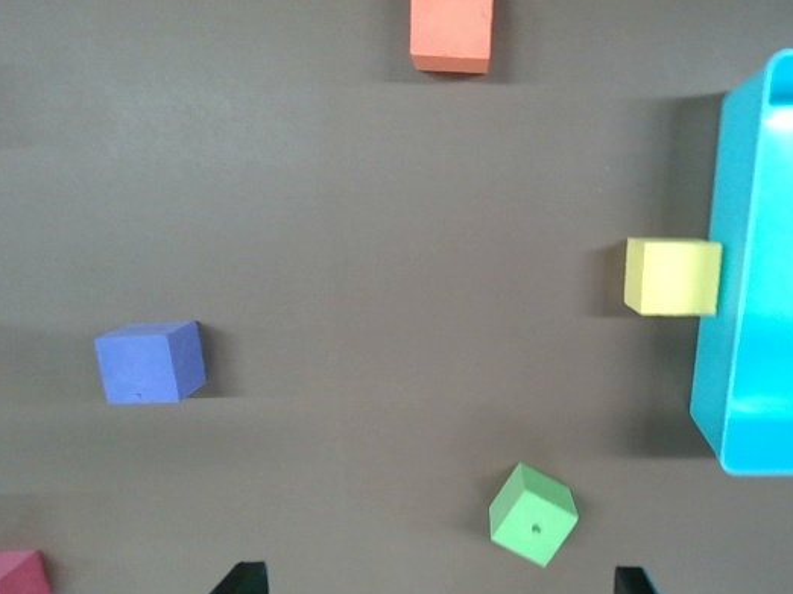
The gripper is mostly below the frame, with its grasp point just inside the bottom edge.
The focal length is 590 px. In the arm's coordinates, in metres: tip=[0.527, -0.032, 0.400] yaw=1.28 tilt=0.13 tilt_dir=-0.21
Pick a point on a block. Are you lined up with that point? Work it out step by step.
Block: at (533, 515)
Spot straight below the gripper: (464, 326)
Offset right in the picture ≈ 0.062 m
Offset up in the picture ≈ -0.167 m
Picture right, in the arm's axes = (cos(yaw), sin(yaw)) = (cos(1.28), sin(1.28)) = (0.287, 0.958)
Picture up, in the arm's axes = (-sin(yaw), cos(yaw)) = (-0.958, 0.287)
Move = offset right * picture right + offset up * picture up = 0.062 * (0.287, 0.958) + (-0.167) * (-0.958, 0.287) = (0.178, 0.011) m
New position = tip + move = (0.527, -0.032) + (0.178, 0.011) = (0.705, -0.021) m
Length of the move = sqrt(0.178^2 + 0.011^2) = 0.178 m
Lined up (within 0.02 m)? 0.178 >= 0.02, so no
